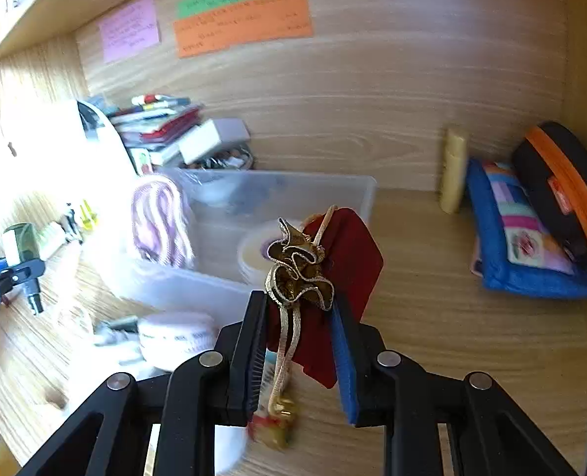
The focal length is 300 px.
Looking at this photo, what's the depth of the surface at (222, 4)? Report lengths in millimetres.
Depth: 310 millimetres.
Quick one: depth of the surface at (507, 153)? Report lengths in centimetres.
That's 31.0 centimetres.
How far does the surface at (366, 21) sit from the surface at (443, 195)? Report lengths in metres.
My estimate is 0.230 metres.
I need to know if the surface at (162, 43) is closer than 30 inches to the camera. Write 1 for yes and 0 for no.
1
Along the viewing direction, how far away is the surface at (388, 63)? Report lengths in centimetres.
Close to 30.6 centimetres.
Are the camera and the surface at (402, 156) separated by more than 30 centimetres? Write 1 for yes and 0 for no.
1
